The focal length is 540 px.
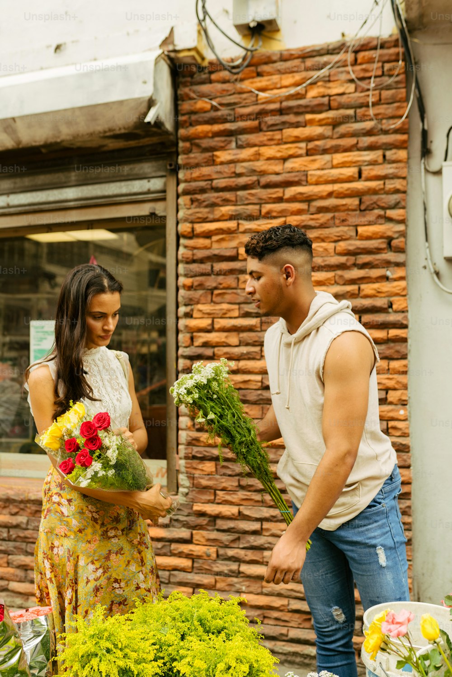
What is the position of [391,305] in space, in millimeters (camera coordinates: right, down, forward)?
(1133, -225, 3701)

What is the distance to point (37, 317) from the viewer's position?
16.0 ft

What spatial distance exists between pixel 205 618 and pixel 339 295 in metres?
2.47

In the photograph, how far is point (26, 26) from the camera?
15.2 feet

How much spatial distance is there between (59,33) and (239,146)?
1.95 m

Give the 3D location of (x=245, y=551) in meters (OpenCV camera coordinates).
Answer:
(0.14, 1.54, 3.89)

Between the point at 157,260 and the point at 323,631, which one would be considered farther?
the point at 157,260

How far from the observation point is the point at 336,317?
2355 millimetres

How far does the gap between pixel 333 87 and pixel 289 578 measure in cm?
325

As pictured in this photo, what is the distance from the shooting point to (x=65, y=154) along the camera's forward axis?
4516mm

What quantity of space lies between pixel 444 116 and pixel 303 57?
42.9 inches

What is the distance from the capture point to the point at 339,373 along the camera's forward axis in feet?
7.07

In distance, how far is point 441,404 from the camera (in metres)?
3.70

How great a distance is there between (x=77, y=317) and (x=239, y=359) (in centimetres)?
163

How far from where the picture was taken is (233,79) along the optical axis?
4.02m

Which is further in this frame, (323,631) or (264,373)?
(264,373)

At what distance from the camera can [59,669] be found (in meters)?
1.78

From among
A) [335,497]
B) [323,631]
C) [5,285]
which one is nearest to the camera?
[335,497]

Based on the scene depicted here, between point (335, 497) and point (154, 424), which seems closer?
point (335, 497)

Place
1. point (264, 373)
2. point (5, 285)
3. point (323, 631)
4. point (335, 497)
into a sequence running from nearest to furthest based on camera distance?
point (335, 497) < point (323, 631) < point (264, 373) < point (5, 285)

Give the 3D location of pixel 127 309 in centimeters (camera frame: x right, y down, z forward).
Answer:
(-84, -25, 461)

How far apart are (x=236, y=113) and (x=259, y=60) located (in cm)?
41

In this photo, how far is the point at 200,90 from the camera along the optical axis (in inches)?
161
